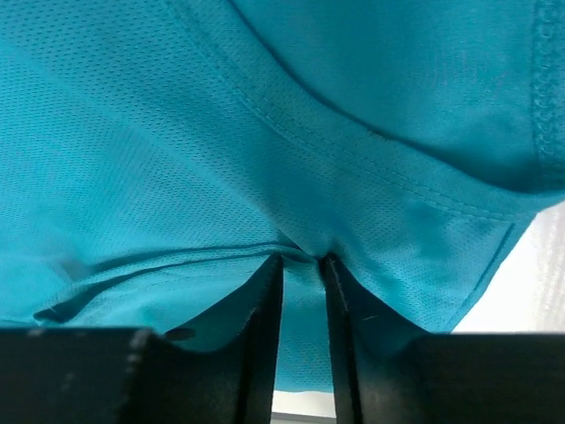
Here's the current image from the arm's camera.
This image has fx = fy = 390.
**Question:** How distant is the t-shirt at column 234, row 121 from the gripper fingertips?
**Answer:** approximately 2.4 inches

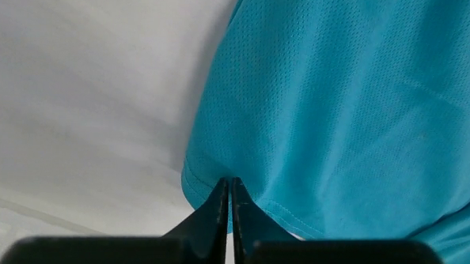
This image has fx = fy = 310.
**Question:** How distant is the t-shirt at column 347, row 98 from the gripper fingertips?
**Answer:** approximately 2.7 inches

